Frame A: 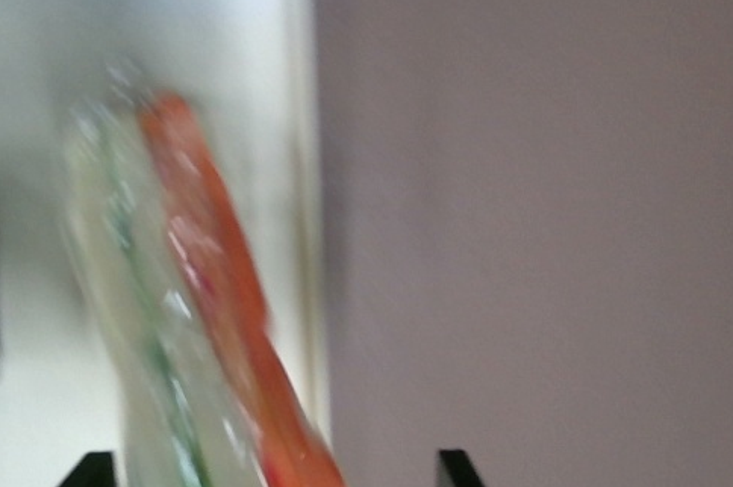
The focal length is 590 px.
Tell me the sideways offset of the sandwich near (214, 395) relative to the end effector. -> left: 1.9 cm
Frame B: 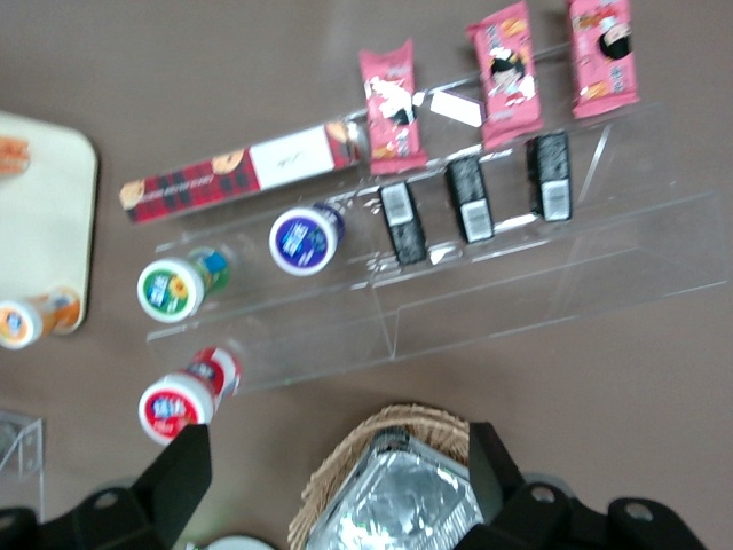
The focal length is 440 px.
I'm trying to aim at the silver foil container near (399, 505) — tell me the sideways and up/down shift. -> right: 4.3 cm, then down: 27.2 cm
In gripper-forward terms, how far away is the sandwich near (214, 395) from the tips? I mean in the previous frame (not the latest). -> 0.9 cm
